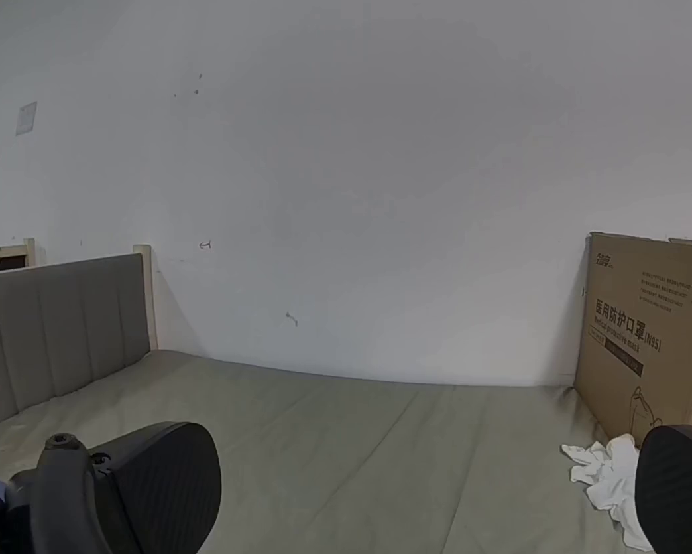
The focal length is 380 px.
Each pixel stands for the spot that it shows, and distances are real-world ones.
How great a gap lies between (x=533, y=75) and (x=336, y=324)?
1.000 m

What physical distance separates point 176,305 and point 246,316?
0.307m

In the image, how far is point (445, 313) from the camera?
1113mm

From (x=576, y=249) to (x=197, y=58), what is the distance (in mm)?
1482

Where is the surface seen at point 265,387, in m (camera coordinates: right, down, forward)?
(-0.248, 0.328, 1.096)

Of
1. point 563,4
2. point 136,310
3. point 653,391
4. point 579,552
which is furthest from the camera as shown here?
point 136,310

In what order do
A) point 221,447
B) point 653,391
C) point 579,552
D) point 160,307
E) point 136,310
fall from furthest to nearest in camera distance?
point 160,307 > point 136,310 > point 221,447 > point 653,391 > point 579,552

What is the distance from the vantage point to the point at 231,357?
1.319 metres

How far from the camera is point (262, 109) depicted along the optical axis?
116.7 cm

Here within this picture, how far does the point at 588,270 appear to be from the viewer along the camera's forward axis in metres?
0.977

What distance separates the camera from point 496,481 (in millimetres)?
633

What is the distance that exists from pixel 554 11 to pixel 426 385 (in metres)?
1.280

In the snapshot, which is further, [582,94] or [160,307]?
[160,307]

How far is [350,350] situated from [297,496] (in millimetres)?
614

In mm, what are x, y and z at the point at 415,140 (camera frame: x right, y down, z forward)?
(197, -404, 1059)

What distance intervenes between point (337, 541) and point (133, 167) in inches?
56.02

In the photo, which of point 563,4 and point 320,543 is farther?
point 563,4

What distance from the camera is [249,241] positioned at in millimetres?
1241

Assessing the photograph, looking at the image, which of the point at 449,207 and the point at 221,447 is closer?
the point at 221,447

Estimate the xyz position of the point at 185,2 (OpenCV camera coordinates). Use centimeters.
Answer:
(-71.1, -106.6, 119.0)

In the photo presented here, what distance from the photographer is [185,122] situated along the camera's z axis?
1.247 meters

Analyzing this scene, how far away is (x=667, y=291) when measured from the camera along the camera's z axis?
1.777 feet

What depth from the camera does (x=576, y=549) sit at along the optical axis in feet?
1.368
